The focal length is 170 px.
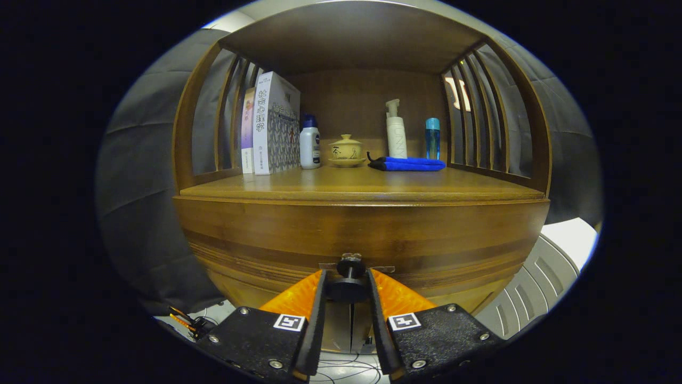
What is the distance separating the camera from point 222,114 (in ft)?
0.78

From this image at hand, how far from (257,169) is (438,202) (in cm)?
29.9

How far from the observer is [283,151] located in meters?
0.34

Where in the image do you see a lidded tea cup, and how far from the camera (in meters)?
(346, 151), 0.351 meters

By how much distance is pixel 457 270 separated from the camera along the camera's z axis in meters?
0.15

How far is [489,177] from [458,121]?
0.23 metres

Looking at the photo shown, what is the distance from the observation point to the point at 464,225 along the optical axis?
0.14m

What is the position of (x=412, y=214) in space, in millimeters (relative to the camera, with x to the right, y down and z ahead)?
(60, 16, 148)

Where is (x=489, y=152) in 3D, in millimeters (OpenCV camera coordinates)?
(284, -105, 244)

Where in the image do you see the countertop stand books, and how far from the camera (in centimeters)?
(272, 126), 28.1 centimeters

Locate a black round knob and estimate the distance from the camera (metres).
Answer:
(347,286), 0.123 metres

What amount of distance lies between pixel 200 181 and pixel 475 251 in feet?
1.35

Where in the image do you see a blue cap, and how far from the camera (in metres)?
(309, 121), 0.333 metres

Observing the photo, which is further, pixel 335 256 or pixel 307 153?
pixel 307 153

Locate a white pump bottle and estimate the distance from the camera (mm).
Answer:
(395, 130), 363 mm

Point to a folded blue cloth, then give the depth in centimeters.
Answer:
(407, 164), 30.4 centimeters

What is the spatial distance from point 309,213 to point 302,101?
464 mm

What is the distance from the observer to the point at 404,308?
8.1cm

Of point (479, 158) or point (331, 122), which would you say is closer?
point (479, 158)

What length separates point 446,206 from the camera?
0.14 m

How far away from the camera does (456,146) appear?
1.267 feet

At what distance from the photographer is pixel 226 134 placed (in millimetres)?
269

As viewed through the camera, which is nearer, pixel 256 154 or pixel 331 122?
pixel 256 154
